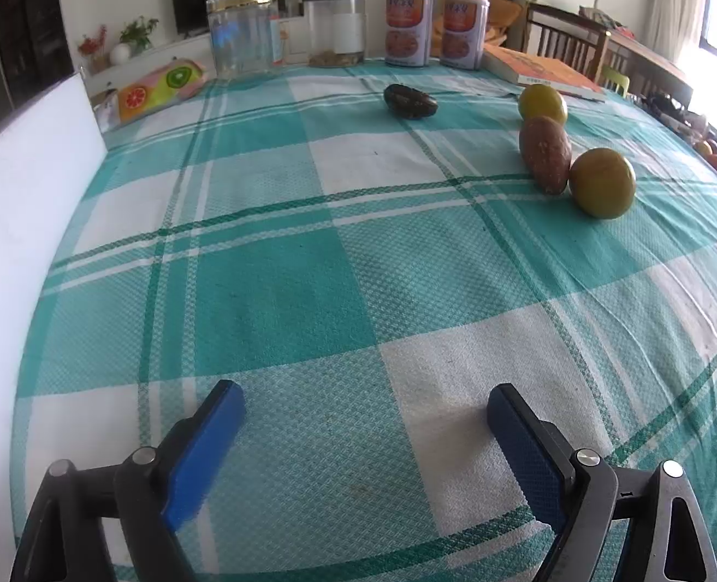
### Between point (524, 442) and point (243, 270), what's closest to the camera?
Point (524, 442) is closer to the camera.

### Compute the depth of point (398, 220) in camera coordinates.
Close to 17.3 cm.

### Point (513, 201) is how far from the camera?
That's 18.8 cm.

### Hey, which is nearer the camera, point (191, 378) or point (468, 473)?
Should be point (468, 473).

### Tell me the distance from the viewpoint to point (171, 276).
Maybe 15.2 cm.

